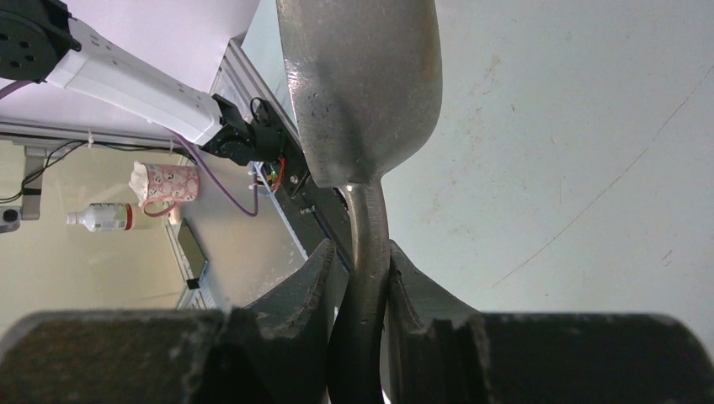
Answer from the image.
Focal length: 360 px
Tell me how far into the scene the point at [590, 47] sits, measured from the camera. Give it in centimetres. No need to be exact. Seen from the camera, the point at [590, 47] lies at a depth of 33 centimetres.
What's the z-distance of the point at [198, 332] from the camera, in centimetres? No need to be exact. Seen from the camera, the point at [198, 332] lies at a depth of 4 centimetres.
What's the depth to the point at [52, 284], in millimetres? The camera sees the point at [52, 284] at a depth of 1384 millimetres.
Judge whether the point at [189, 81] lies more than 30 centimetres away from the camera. Yes.
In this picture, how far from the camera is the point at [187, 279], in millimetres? Looking through the camera, the point at [187, 279] is about 938 millimetres away.
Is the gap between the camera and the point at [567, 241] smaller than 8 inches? No.
